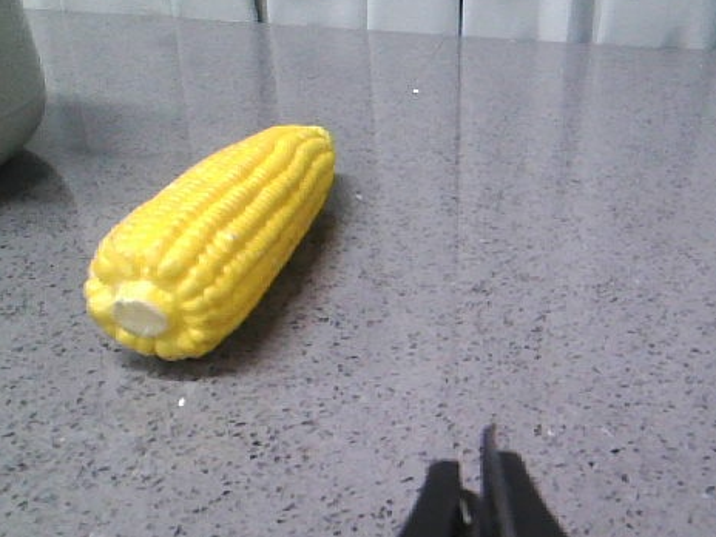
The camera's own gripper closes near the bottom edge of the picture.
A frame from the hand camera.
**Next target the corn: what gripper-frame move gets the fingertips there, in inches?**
left by 3.4, up by 0.2, forward by 5.6

